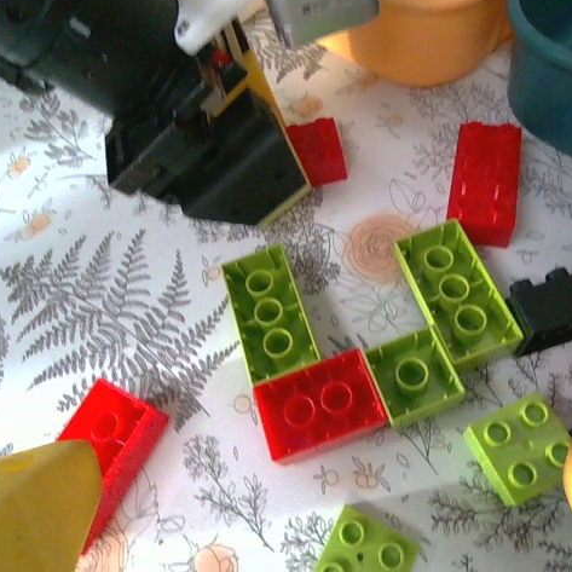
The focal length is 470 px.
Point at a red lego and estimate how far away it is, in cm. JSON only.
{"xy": [485, 175], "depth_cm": 23.2}
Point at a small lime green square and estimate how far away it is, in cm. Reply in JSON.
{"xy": [520, 444], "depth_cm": 17.5}
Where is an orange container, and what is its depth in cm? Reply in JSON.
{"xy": [426, 39], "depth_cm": 25.0}
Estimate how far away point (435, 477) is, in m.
0.19
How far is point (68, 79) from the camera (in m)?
0.17
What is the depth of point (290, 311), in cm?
21.5
